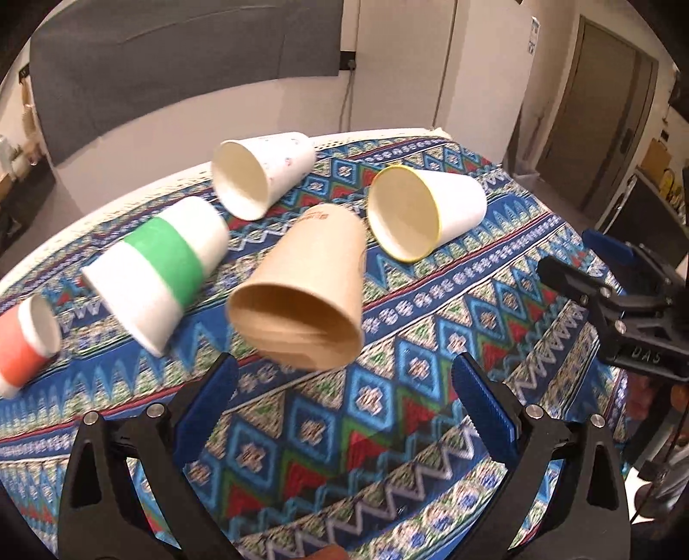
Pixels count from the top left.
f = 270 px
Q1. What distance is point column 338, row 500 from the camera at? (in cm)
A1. 10.2cm

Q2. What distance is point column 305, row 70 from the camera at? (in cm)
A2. 75.2cm

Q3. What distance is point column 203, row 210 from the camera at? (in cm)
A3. 15.1cm

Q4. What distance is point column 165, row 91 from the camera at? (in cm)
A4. 54.4cm

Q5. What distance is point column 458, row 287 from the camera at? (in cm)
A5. 19.8cm

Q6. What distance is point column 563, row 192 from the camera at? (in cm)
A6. 175.9cm

